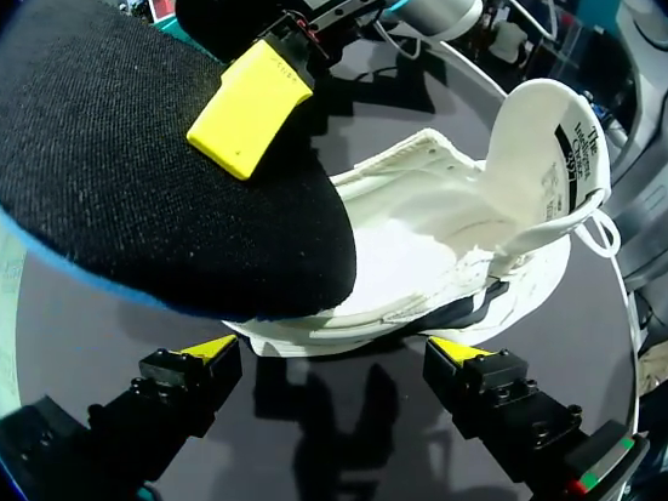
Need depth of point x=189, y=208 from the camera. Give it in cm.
4.6

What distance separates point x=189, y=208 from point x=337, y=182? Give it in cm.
8.9

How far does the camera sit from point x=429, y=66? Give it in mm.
394

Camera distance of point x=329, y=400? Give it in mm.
160

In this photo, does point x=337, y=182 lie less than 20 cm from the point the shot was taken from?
yes

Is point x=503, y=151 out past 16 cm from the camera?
no

